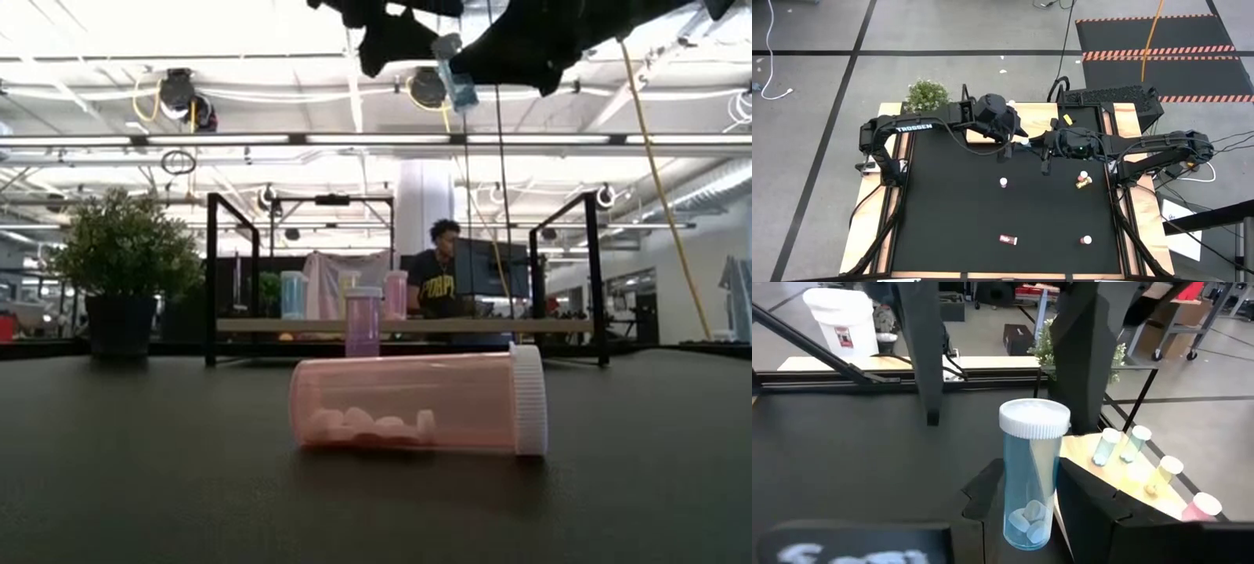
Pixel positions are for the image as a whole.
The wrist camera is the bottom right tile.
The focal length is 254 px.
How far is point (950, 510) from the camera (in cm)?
6.1
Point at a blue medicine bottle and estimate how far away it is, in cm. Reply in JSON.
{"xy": [1030, 478], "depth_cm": 9.8}
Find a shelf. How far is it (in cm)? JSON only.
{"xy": [1125, 477], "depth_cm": 39.1}
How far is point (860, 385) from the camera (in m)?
0.557
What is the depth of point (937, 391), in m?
0.085
